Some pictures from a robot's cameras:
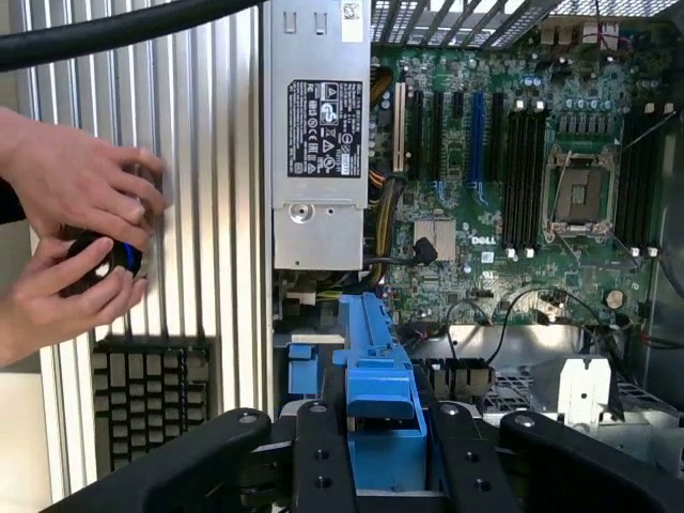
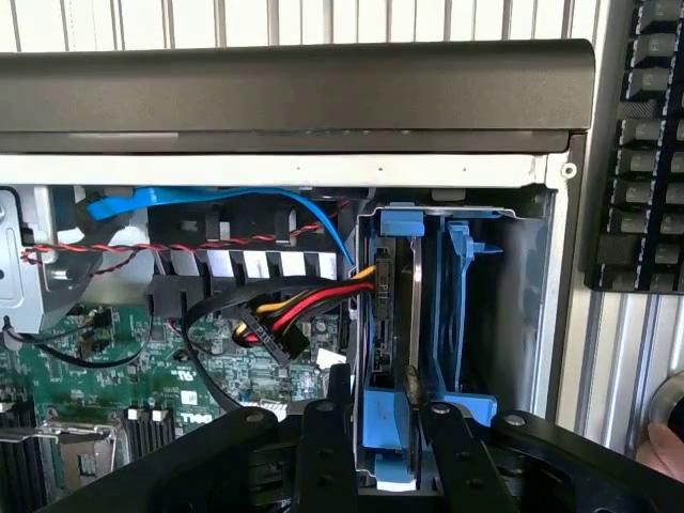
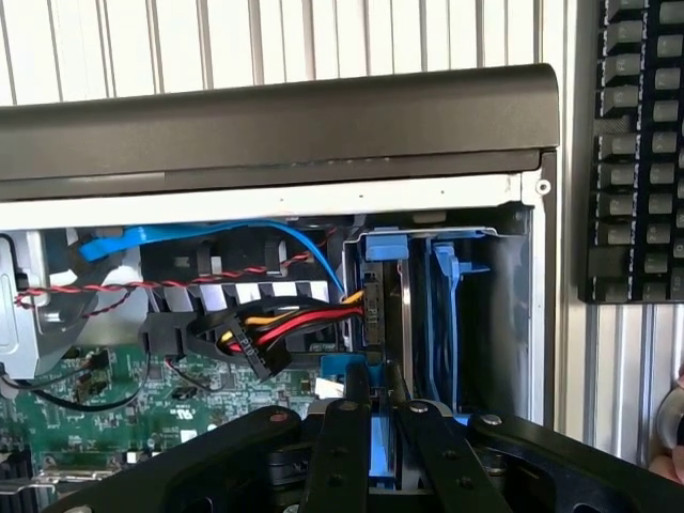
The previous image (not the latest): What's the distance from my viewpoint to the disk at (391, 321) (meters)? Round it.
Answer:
0.17 m
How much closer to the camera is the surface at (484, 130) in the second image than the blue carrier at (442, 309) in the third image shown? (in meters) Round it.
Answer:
0.06 m
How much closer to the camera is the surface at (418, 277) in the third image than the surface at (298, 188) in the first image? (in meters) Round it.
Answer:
0.10 m
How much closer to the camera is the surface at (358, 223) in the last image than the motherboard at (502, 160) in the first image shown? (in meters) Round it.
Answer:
0.26 m
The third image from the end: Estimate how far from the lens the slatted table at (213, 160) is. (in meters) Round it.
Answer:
0.45 m
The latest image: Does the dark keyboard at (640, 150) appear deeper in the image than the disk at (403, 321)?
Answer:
yes
